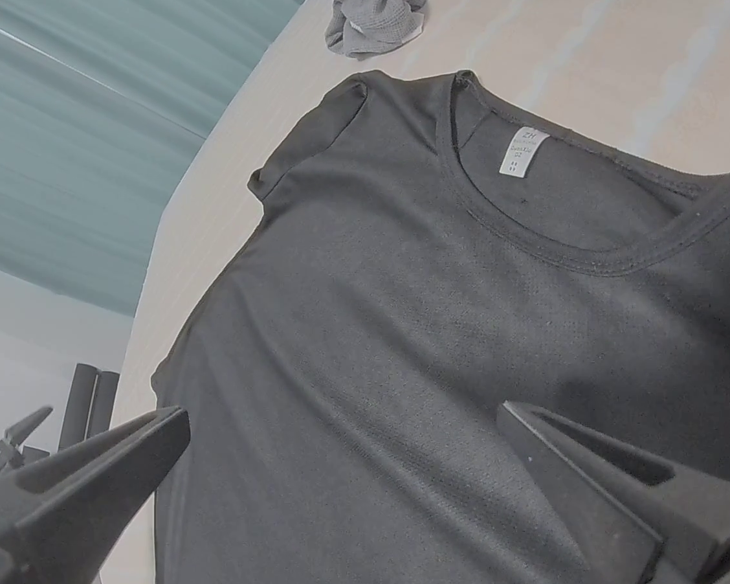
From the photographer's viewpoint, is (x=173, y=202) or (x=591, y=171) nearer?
(x=591, y=171)

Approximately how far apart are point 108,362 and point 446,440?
268.7 cm

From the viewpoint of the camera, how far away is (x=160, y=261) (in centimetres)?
93.0

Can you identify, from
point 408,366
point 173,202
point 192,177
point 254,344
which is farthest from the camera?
point 173,202

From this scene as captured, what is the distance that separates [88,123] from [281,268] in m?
1.724

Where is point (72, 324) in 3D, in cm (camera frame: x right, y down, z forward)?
(-208.6, 30.6, 190.6)

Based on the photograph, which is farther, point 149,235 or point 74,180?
point 149,235

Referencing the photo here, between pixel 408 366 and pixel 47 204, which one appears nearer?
pixel 408 366

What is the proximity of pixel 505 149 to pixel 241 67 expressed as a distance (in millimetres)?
1547

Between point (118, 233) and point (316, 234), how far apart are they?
2082 mm

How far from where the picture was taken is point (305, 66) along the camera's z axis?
520 mm

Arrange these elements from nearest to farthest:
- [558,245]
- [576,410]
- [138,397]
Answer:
[576,410] < [558,245] < [138,397]

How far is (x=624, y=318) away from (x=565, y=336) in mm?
26

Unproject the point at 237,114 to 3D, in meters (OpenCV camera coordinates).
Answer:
(-0.380, -0.524, 0.867)

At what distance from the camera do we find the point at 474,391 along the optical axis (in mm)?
154

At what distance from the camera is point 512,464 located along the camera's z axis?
130mm

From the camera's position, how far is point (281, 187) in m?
0.338

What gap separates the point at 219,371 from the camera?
34.0 centimetres

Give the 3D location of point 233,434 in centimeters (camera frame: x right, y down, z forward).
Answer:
(-11.7, 13.4, 28.6)

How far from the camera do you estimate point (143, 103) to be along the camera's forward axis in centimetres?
121.7

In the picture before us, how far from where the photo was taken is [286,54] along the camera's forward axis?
698mm

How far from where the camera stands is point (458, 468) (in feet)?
0.477

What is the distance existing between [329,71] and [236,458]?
49.2 cm
